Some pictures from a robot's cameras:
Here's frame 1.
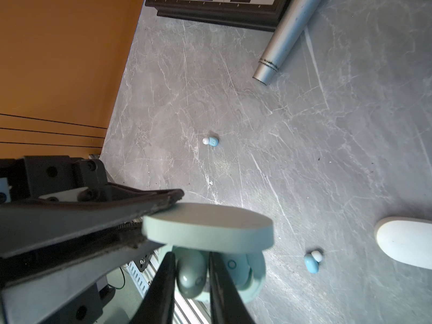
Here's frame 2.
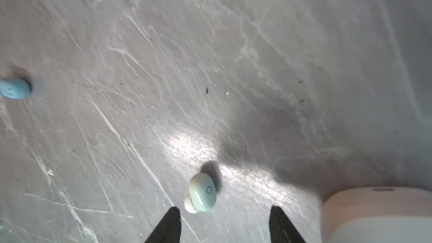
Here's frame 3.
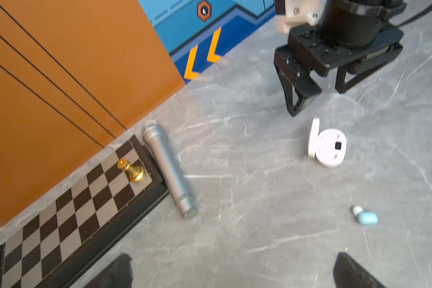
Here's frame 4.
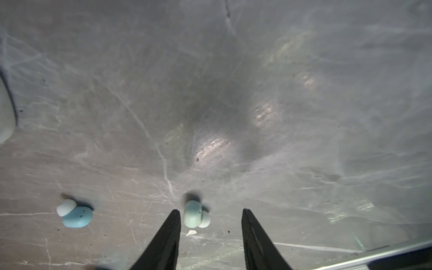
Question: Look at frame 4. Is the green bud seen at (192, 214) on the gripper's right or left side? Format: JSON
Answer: {"result": "left"}

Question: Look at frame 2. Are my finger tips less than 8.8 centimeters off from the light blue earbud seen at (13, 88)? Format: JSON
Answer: {"result": false}

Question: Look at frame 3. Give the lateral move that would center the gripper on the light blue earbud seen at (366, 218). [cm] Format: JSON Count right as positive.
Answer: {"right_cm": 16.5}

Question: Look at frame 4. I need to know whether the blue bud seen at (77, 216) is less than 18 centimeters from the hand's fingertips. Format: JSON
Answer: {"result": true}

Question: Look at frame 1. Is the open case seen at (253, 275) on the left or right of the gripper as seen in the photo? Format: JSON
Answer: {"result": "right"}

